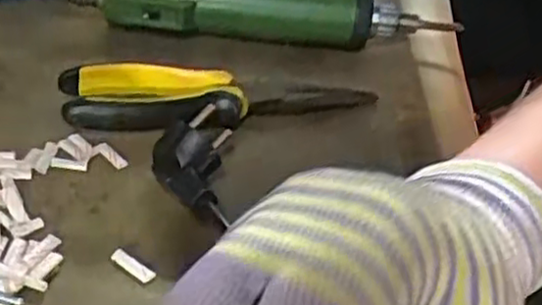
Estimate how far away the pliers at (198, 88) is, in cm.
43.0
